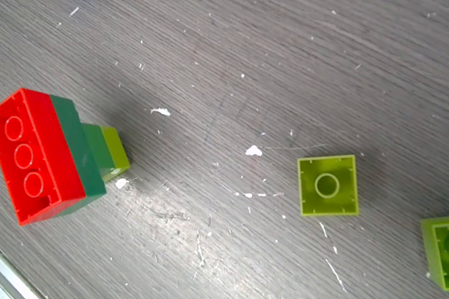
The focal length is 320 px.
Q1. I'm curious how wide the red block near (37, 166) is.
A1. 3.7 centimetres

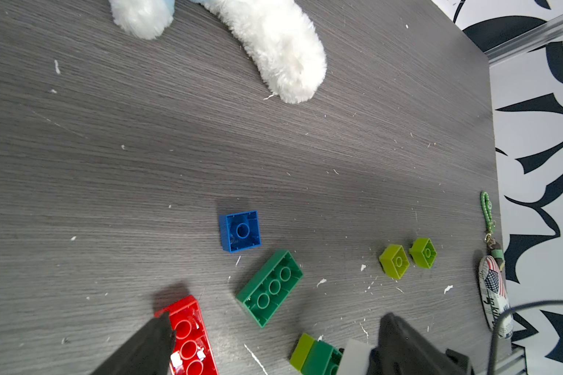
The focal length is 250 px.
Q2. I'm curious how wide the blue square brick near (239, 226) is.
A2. 3.6 centimetres

